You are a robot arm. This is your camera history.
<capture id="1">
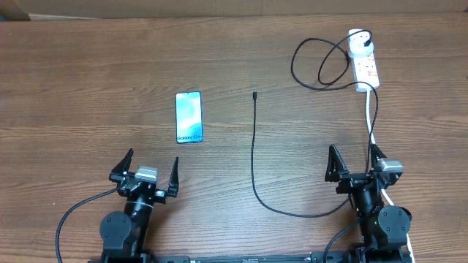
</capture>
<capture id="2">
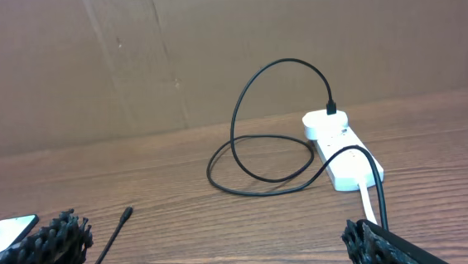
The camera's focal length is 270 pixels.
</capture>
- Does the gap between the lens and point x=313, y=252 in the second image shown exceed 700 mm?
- No
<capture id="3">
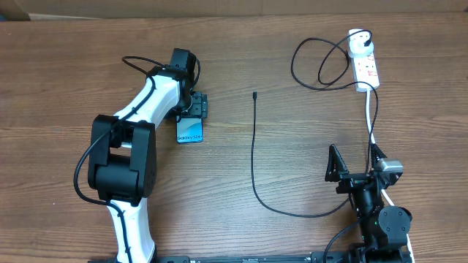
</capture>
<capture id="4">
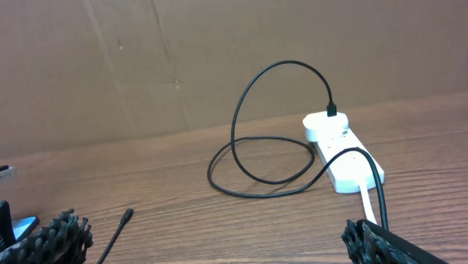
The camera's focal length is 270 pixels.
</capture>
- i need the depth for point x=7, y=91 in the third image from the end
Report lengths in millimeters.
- Approximately 647 mm
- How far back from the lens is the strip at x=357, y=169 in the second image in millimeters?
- Approximately 361 mm
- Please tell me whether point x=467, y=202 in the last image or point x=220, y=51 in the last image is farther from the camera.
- Point x=220, y=51 in the last image
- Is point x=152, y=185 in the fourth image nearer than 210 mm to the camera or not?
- No
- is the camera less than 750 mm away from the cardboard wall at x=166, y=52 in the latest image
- Yes
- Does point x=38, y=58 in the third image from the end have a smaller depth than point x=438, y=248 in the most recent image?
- No
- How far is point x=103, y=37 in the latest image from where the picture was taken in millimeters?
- Approximately 575 mm
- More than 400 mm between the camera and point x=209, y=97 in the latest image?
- Yes
